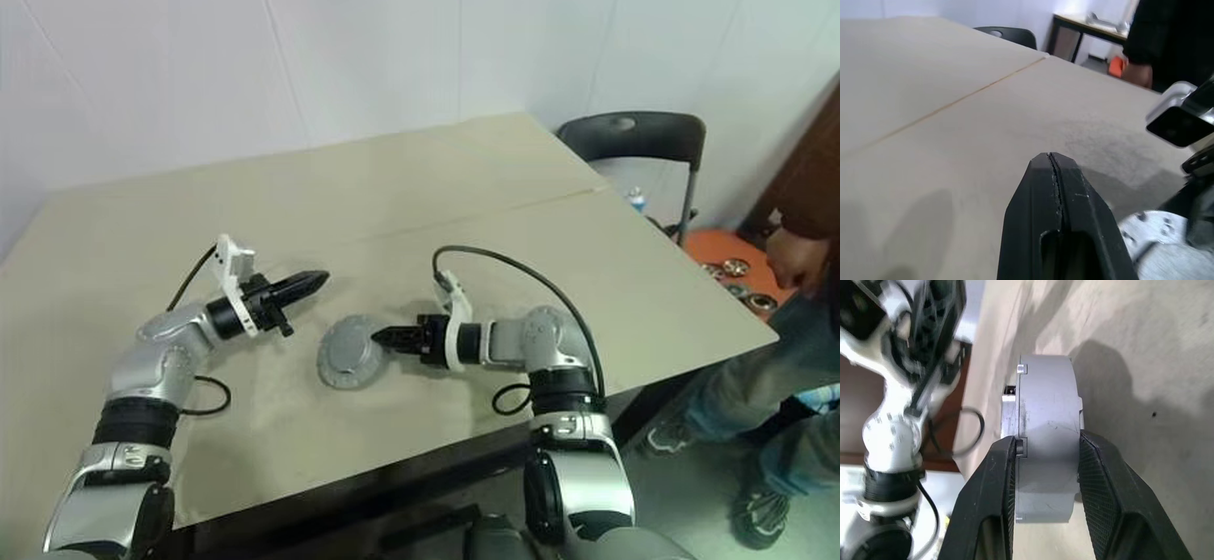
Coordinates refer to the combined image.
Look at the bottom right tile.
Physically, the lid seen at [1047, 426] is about 8.0 cm in length.
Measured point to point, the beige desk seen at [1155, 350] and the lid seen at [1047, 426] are 6.3 cm apart.
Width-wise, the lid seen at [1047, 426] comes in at 2.2 cm.
